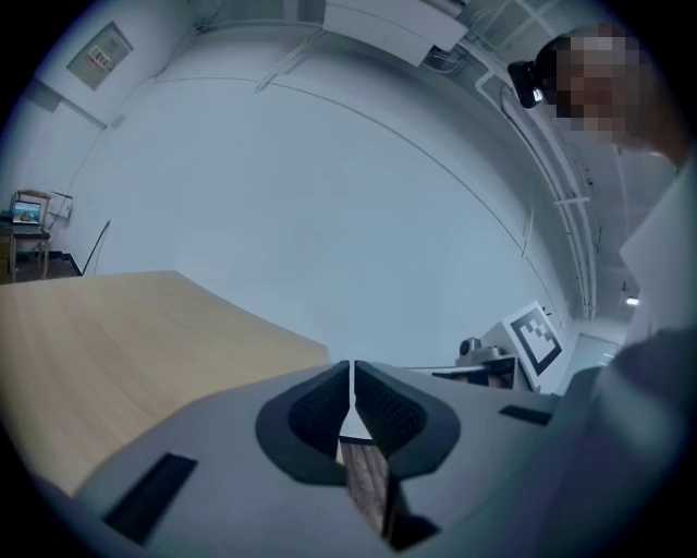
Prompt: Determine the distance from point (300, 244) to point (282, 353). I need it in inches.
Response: 20.6 in

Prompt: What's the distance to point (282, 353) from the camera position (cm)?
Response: 59.3 cm

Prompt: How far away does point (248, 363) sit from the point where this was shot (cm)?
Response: 44.0 cm

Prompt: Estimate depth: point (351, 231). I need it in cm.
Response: 85.1 cm

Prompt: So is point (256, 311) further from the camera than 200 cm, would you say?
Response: no

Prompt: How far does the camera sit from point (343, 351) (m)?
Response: 0.897 m

